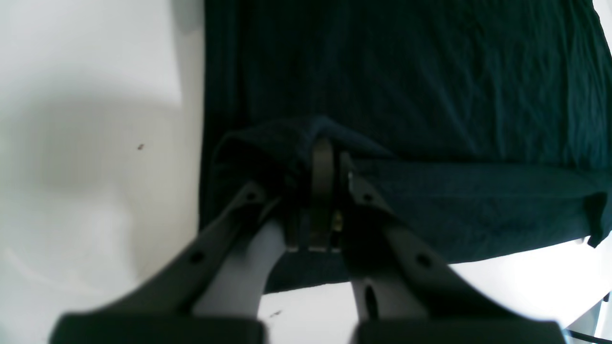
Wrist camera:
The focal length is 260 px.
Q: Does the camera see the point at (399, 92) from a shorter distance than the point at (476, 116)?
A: Yes.
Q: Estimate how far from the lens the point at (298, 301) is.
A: About 16.5 centimeters.
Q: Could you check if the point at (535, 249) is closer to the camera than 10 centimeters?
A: No.
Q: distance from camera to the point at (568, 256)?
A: About 32.1 centimeters.
